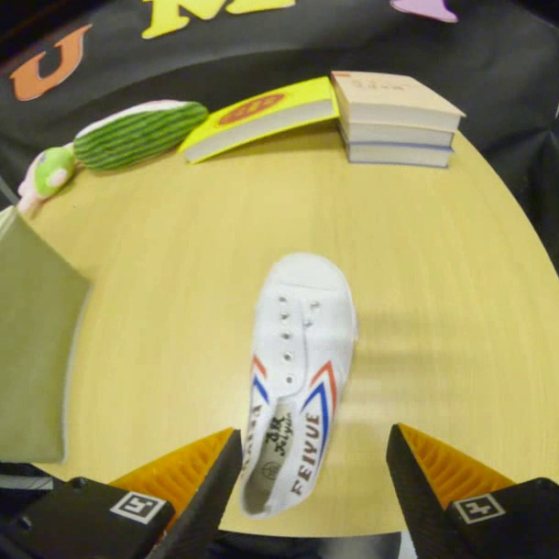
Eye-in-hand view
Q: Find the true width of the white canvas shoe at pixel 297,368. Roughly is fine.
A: 7 cm
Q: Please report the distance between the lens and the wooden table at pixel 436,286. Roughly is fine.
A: 30 cm
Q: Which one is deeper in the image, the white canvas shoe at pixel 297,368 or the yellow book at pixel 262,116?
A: the yellow book
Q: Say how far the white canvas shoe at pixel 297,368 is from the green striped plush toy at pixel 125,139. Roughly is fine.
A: 54 cm
